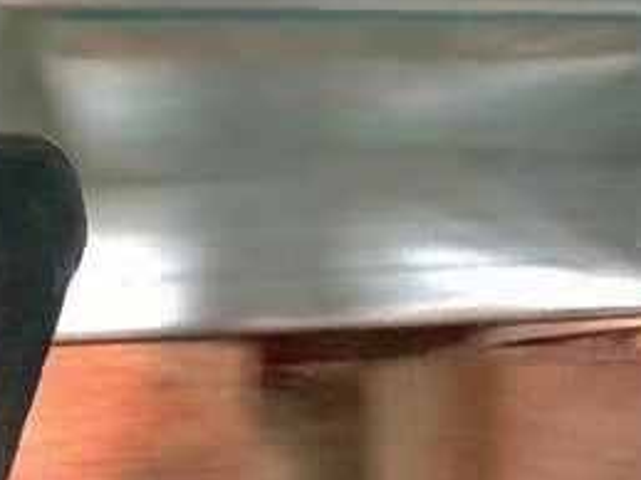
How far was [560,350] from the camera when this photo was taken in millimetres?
576

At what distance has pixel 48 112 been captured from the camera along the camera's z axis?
0.399 meters

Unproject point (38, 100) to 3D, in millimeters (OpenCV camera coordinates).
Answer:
(-107, -53, 379)

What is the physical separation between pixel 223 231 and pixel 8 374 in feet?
1.389

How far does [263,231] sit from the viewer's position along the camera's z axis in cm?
51.3

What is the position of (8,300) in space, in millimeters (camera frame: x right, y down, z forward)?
(-26, 5, 85)

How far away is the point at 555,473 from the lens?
0.569m

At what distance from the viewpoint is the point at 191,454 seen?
53.3cm

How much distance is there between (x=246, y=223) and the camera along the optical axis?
0.512 meters

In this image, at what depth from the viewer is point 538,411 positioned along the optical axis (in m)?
0.573

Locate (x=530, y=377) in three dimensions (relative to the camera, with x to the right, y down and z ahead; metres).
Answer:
(0.118, 0.076, 0.575)

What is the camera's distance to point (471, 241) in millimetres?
527

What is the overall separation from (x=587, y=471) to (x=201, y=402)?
21.6 cm

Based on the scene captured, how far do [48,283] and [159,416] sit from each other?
44.9 cm

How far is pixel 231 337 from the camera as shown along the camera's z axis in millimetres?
537
